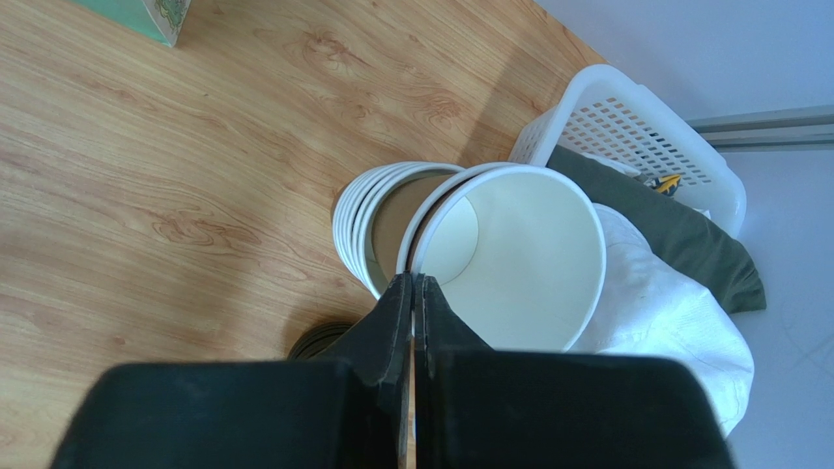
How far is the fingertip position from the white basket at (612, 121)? About 330 mm.
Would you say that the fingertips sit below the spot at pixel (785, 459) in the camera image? No.
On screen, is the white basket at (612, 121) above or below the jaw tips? Above.
